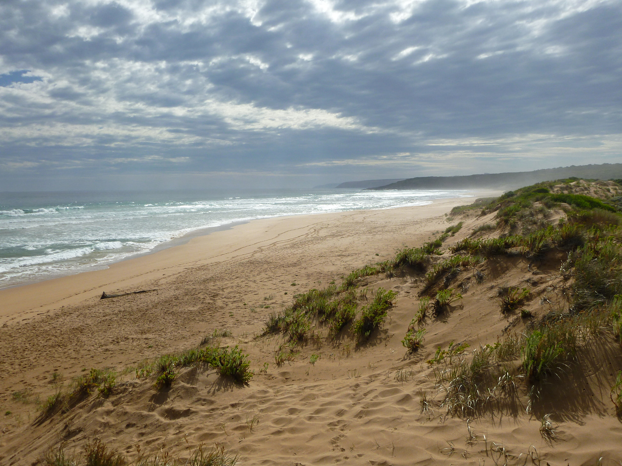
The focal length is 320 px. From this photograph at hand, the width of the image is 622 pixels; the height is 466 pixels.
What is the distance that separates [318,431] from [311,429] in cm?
9

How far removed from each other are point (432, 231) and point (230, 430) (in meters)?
14.9

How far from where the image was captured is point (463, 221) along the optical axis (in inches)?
656

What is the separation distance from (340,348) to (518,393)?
2867 millimetres

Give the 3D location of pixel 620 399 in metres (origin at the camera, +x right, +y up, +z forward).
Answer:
(2.51, -1.35, 2.56)

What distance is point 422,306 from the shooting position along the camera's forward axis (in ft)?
18.8

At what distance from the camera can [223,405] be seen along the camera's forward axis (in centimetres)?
396

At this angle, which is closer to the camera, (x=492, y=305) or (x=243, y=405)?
(x=243, y=405)

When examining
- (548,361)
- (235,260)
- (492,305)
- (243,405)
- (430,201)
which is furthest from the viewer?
(430,201)

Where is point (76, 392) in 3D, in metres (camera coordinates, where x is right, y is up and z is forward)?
(-3.31, -2.26, 4.48)

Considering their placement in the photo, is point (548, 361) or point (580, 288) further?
point (580, 288)

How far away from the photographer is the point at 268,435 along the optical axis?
10.9 feet

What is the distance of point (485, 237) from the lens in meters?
9.82

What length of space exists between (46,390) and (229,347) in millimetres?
2872

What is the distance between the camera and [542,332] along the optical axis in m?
3.51

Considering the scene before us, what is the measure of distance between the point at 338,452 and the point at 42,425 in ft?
13.1

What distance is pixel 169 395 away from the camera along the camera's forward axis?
4148 millimetres

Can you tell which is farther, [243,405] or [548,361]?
[243,405]

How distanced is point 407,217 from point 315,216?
29.0 ft

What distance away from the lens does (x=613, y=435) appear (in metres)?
2.35

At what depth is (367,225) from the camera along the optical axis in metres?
21.1

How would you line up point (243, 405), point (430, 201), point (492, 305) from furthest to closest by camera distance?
point (430, 201)
point (492, 305)
point (243, 405)

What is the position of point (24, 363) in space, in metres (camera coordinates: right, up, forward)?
(-5.42, -2.48, 6.01)
